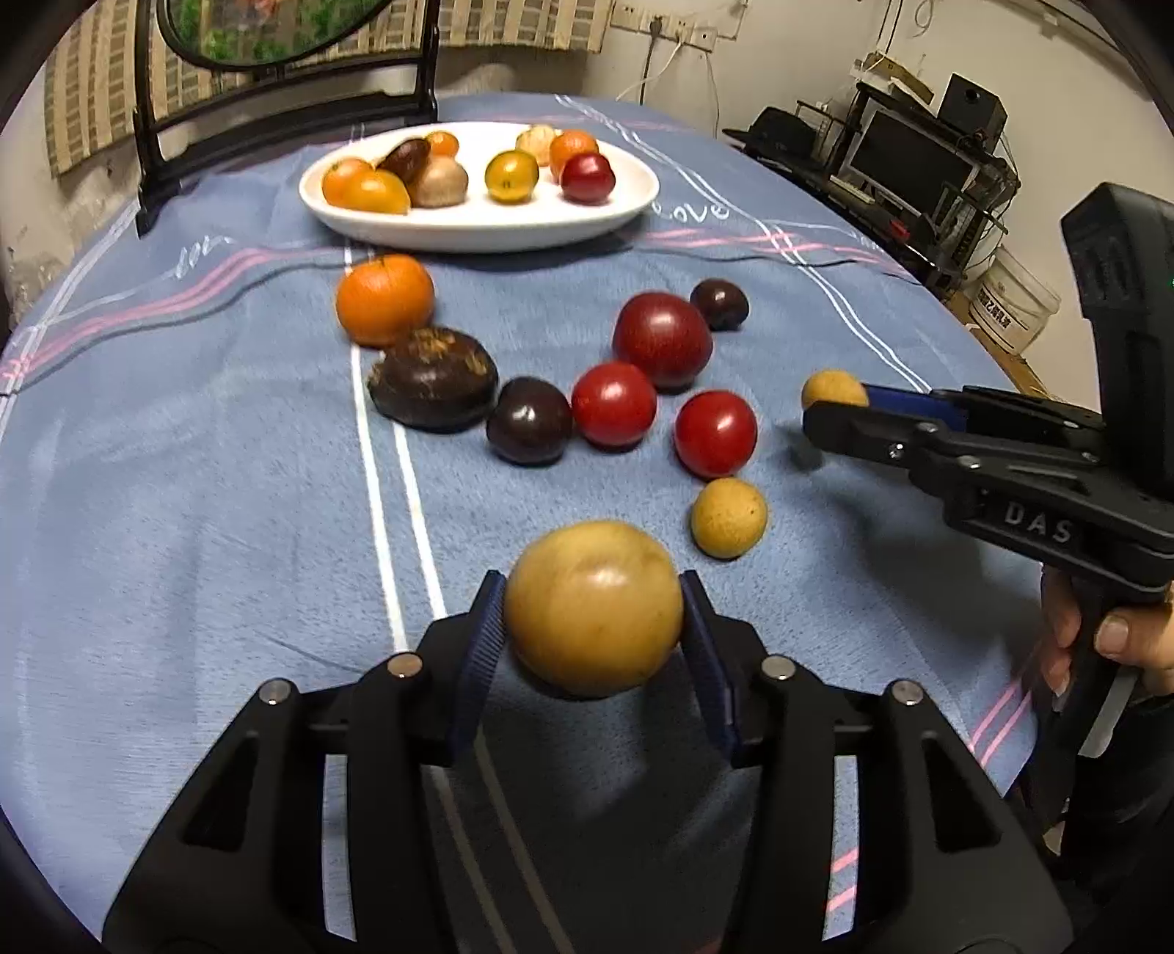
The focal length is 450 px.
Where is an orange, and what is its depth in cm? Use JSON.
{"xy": [385, 299], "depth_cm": 16.2}
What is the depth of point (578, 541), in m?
0.11
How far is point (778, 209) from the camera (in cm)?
36.3
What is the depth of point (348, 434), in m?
0.15
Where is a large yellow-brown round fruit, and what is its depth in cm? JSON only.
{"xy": [593, 594], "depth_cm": 9.6}
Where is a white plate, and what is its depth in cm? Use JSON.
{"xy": [548, 220], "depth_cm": 19.9}
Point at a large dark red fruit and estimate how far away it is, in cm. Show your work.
Location: (662, 332)
Endpoints: (624, 307), (703, 369)
Apparent size = √((703 - 624)² + (369 - 307)²) = 100 px
Physical size ≈ 4.0 cm
Depth = focal length · physical size / apparent size = 450 · 4.0 / 100 = 18.0 cm
